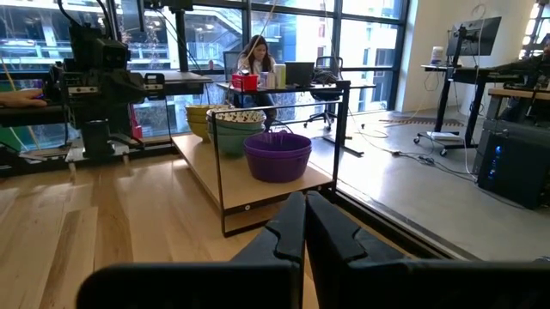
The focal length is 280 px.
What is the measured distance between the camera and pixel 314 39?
390.6cm

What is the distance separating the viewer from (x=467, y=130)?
312.9 cm

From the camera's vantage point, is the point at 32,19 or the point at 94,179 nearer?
the point at 94,179

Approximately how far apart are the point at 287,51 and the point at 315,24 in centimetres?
56.0

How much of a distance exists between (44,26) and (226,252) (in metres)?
3.256

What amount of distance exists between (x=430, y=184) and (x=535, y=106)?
930 mm

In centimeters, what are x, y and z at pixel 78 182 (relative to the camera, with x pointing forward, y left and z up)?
(55.5, 40.2, -5.2)

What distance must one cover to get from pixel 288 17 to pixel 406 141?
2.192 meters

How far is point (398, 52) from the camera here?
4599 millimetres

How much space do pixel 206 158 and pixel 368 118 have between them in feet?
13.856

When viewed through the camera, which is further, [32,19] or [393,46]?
[393,46]

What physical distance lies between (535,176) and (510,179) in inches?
8.06

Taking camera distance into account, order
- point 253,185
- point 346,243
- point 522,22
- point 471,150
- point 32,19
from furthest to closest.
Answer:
point 522,22 > point 471,150 > point 32,19 > point 253,185 > point 346,243

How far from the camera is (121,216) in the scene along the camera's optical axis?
1.458 ft

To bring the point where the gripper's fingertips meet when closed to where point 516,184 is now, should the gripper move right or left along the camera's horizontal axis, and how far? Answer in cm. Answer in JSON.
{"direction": "right", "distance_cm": 175.1}

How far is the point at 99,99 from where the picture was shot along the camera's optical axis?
53.2 cm

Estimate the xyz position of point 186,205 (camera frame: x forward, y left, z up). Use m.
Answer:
(0.478, 0.160, -0.084)

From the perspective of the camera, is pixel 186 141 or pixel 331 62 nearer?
pixel 186 141

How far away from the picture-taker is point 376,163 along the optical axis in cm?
285.6

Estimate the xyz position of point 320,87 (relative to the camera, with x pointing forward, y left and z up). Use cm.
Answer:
(284.9, -39.3, 69.7)

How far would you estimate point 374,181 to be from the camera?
2461 mm

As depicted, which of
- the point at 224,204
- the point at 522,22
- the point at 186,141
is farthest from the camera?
the point at 522,22

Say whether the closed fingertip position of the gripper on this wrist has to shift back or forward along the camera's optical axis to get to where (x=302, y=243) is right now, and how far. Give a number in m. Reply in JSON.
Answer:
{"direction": "back", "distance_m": 0.042}

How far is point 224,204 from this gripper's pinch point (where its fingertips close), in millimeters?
304

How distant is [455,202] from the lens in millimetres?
2112

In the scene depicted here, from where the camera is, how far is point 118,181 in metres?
0.562

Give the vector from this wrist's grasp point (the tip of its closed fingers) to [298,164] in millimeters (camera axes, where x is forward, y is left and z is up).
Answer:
(336, -17, 5)
